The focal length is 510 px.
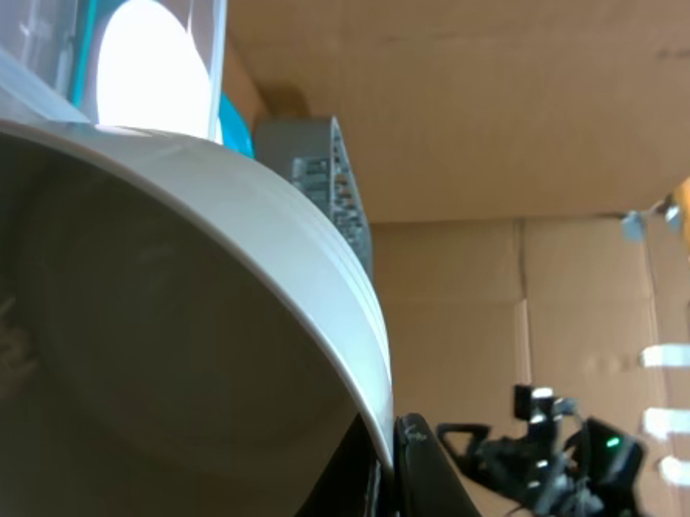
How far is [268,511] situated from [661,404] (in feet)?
4.101

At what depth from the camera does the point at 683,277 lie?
115.2 cm

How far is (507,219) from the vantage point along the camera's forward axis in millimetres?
1207

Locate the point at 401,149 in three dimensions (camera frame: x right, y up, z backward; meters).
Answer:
(0.098, 0.186, -0.858)

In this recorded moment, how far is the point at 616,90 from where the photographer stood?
0.673 meters

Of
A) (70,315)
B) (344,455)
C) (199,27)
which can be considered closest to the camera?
(344,455)

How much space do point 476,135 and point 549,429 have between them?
47.2 cm

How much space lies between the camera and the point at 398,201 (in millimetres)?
1092

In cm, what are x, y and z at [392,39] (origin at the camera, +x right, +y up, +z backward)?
(5.7, 26.1, -59.5)

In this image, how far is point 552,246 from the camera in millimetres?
1181

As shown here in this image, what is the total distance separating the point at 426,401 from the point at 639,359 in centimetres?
50.5

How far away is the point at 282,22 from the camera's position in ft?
1.889

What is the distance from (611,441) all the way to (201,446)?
1.821 ft

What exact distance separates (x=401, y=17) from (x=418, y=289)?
744mm

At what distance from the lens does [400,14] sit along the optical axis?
556 millimetres

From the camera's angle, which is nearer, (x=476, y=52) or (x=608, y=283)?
(x=476, y=52)

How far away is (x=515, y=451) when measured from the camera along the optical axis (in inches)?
20.62

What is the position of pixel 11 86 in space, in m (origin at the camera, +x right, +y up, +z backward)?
(-0.088, 0.046, -0.141)

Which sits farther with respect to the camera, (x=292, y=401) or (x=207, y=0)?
(x=207, y=0)

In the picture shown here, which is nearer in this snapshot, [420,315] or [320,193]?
[320,193]

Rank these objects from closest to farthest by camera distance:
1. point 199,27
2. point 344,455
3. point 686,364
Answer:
point 344,455
point 199,27
point 686,364

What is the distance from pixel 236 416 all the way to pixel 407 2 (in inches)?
20.32

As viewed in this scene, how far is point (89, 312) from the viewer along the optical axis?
139mm
